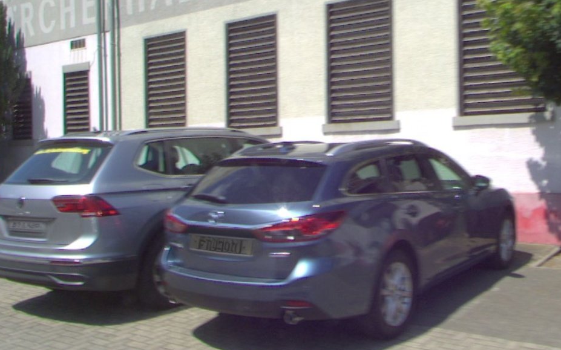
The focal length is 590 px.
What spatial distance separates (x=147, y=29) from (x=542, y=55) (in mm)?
9293

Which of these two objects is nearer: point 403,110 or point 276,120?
point 403,110

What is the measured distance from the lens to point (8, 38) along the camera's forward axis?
16.1 metres

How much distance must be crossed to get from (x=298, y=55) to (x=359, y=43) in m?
1.21

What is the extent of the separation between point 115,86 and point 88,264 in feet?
30.4

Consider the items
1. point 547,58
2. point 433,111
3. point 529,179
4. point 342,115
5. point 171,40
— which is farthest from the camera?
point 171,40

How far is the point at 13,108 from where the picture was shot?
1618cm

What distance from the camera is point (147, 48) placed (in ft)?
43.8

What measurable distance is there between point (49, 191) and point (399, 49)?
5.99 meters

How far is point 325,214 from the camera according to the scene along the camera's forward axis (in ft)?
13.1

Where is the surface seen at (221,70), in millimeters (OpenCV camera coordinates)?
(-1143, -1986, 11888)

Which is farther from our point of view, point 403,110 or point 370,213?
point 403,110

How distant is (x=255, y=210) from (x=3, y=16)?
14335 millimetres

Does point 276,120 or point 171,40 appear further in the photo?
point 171,40

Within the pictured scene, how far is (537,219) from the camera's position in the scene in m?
8.07

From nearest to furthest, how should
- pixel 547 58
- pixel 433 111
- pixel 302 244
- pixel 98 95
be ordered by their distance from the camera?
pixel 302 244
pixel 547 58
pixel 433 111
pixel 98 95

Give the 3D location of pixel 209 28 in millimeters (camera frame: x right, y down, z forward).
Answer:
(-1392, -2841, 12087)

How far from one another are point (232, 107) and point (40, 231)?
21.8ft

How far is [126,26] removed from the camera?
13.8 metres

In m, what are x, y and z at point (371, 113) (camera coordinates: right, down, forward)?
(1.55, -1.01, 9.96)

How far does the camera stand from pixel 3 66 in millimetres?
15473

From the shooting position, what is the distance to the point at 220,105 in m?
12.0

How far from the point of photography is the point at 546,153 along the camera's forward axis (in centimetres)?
803
